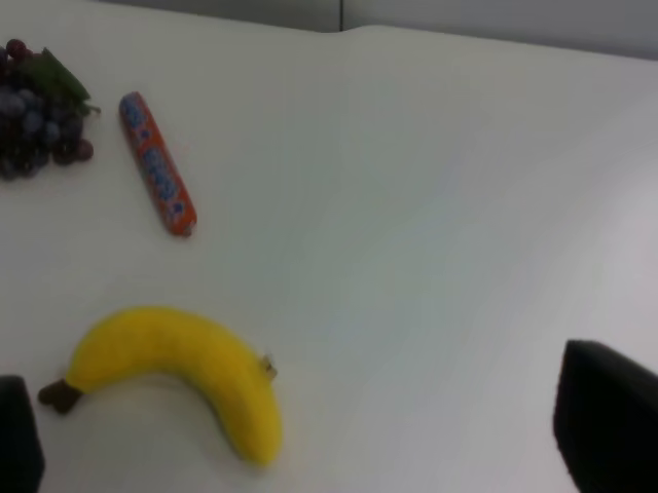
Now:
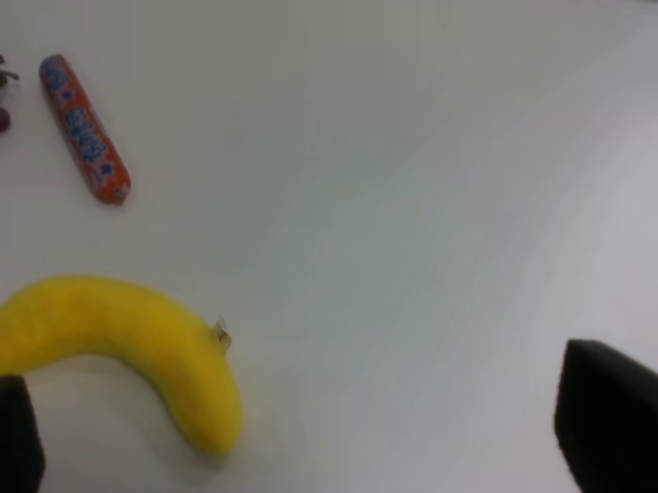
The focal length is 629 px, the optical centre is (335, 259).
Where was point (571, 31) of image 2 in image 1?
[599, 91]
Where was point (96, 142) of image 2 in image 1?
[169, 182]
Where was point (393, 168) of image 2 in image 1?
[424, 219]
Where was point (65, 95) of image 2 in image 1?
[143, 134]
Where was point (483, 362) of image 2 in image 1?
[489, 404]
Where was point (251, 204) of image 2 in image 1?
[298, 245]
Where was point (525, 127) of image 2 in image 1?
[547, 187]
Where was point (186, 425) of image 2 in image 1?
[237, 442]
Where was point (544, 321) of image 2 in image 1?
[545, 372]
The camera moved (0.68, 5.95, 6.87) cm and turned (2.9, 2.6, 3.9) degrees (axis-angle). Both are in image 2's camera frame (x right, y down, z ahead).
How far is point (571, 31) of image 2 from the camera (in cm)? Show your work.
In image 1: (599, 91)
Lens distortion: small
Without the rotation = (599, 91) rotated by (-2.9, -2.6, -3.9) degrees = (552, 111)
Shift in y = 111 - 31 = 80 px
Pixels from centre = 111 - 259 = -148 px
Depth = (focal length · move down - pixels from centre · move ahead) / shift = (629 · 5.95 - (-148) · 6.87) / 80 = (3742.55 - (-1016.76)) / 80 = 4759.31 / 80 = 59.5 cm
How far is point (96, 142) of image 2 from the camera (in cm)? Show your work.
In image 1: (169, 182)
Lens distortion: small
Without the rotation = (169, 182) rotated by (-2.9, -2.6, -3.9) degrees = (135, 226)
Shift in y = 226 - 142 = 84 px
Pixels from centre = 226 - 259 = -33 px
Depth = (focal length · move down - pixels from centre · move ahead) / shift = (629 · 5.95 - (-33) · 6.87) / 84 = (3742.55 - (-226.71)) / 84 = 3969.26 / 84 = 47.3 cm
